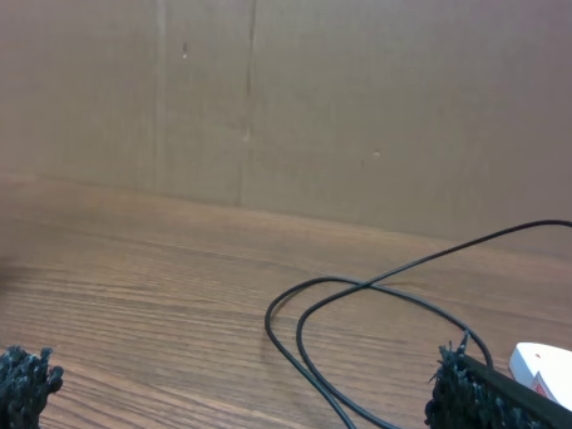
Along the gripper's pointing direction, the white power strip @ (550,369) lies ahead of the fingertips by 0.165 meters.
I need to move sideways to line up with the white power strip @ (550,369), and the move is 0.234 meters right.
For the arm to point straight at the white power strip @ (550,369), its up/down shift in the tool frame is 0.159 meters down.
